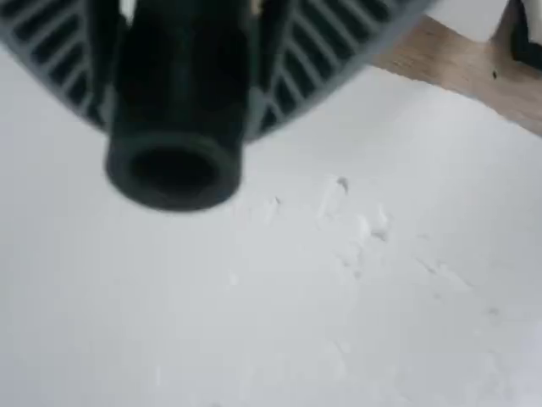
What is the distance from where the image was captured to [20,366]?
0.241m

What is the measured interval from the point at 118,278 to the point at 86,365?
0.060 m

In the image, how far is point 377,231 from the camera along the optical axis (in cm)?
26.0

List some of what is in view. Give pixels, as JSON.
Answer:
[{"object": "black sleeve", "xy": [174, 165]}]

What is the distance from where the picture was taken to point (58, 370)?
9.63 inches

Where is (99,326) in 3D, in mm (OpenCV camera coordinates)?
(-105, 82, 244)

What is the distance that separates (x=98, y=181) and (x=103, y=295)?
72 mm

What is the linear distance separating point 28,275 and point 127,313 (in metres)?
0.063

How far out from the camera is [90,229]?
0.777 feet

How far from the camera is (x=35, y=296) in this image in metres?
0.237

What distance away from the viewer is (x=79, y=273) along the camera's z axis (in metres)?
0.239

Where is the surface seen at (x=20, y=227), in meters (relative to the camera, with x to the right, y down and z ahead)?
(-0.147, 0.018, 0.231)

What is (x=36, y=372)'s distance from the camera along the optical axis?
0.243 meters

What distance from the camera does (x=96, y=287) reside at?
241 millimetres
